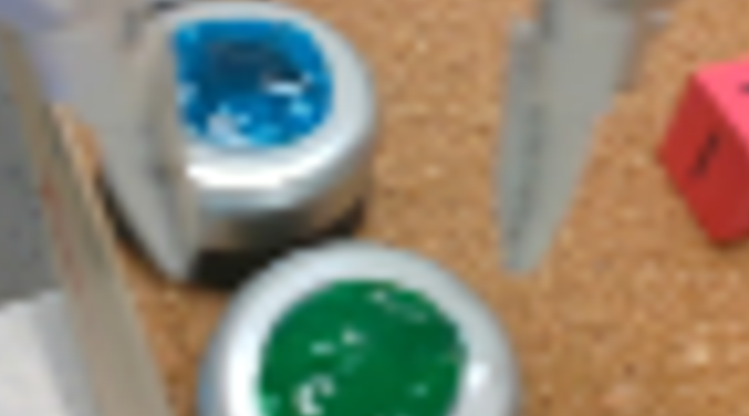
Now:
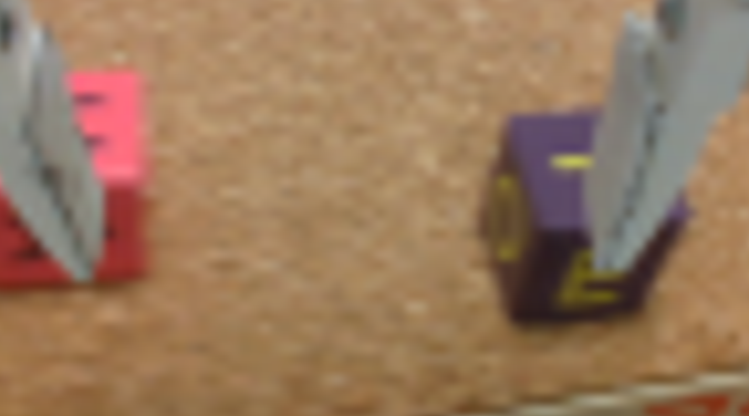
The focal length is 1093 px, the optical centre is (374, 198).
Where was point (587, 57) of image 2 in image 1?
out of view
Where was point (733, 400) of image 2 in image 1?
out of view
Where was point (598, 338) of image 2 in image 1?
out of view
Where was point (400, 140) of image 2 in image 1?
out of view
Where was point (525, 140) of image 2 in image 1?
out of view
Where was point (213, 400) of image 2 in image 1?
out of view
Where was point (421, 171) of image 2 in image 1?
out of view
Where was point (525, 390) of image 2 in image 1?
out of view
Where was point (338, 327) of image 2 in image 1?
out of view
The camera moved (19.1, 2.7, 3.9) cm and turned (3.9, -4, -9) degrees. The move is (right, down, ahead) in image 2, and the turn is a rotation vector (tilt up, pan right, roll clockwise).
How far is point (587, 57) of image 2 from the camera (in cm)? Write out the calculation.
In image 1: out of view, so can't triangulate
Depth by eye: about 31.8 cm
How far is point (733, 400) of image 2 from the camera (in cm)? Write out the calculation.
In image 1: out of view, so can't triangulate
Depth by eye: about 26.4 cm
